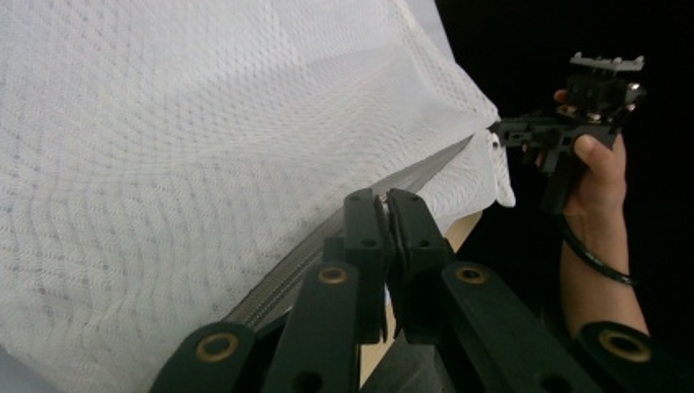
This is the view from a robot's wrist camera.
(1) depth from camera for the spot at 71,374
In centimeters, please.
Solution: 9.4
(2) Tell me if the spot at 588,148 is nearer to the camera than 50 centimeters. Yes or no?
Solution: Yes.
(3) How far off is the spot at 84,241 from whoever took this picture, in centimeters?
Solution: 11.2
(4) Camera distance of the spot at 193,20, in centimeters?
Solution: 18.4
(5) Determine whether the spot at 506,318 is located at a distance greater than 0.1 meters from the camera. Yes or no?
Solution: No.
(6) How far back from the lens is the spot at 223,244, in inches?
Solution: 5.5
